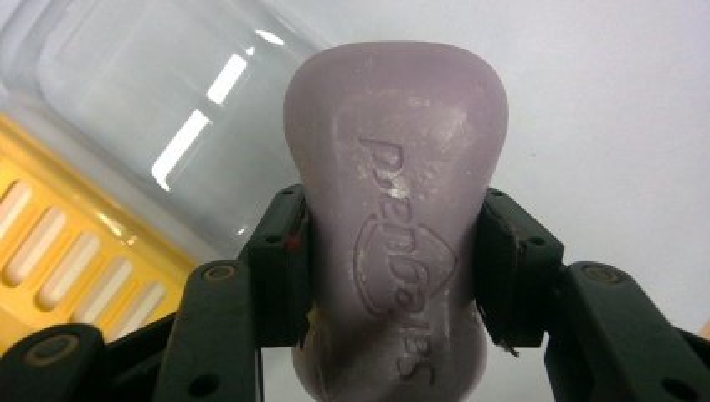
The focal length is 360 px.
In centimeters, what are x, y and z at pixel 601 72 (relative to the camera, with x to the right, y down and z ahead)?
(11.1, -5.8, 16.2)

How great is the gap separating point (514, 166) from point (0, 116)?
8.07 inches

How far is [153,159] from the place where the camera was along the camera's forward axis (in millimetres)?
162

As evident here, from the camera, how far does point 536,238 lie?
6.8cm

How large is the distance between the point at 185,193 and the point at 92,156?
43mm

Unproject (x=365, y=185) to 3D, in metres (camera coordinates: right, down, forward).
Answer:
(0.002, -0.003, 0.070)

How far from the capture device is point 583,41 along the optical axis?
16.1 centimetres

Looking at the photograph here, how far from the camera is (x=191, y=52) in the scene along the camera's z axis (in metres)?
0.157

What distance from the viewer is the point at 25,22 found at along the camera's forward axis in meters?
0.154

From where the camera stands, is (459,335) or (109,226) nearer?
(459,335)

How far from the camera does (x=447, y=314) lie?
7.3cm

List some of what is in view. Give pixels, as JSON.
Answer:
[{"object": "clear lid", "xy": [151, 134]}]

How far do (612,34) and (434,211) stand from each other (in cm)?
15.4

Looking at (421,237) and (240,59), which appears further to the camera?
(240,59)

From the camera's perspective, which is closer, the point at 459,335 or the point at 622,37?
the point at 459,335

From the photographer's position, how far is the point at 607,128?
165 mm

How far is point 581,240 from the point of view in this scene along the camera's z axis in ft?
0.560

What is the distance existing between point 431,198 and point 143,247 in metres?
0.137
